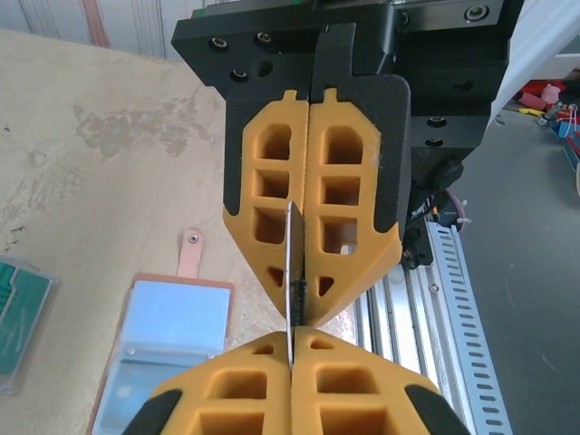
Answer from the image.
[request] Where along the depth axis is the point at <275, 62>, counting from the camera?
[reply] 0.11m
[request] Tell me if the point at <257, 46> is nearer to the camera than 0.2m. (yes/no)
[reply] Yes
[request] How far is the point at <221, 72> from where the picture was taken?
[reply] 0.12m
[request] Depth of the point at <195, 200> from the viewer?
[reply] 0.44m
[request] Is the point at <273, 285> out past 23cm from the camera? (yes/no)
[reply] No
